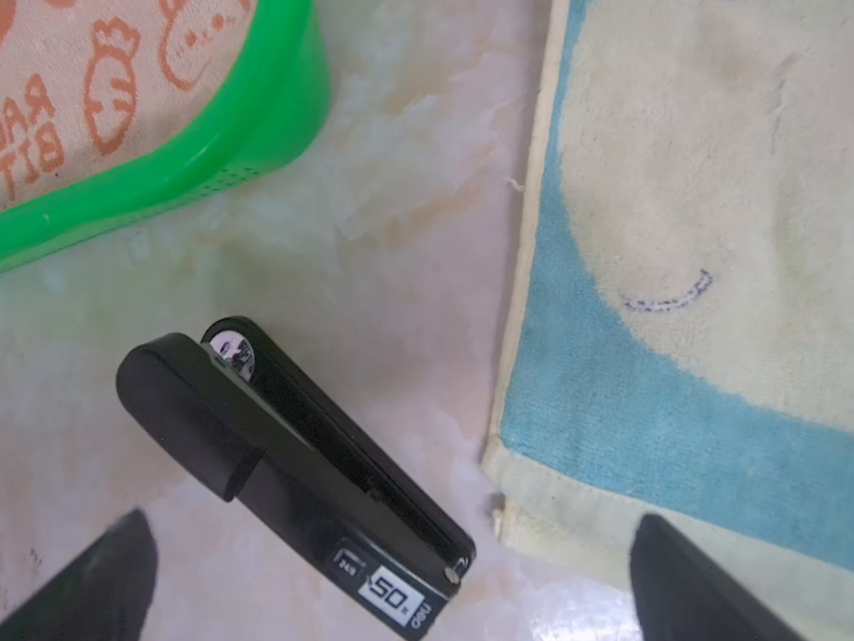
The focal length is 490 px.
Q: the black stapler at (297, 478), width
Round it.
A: Around 5 cm.
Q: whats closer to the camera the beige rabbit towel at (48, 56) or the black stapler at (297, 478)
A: The black stapler.
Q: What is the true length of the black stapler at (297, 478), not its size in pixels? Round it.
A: Around 14 cm.
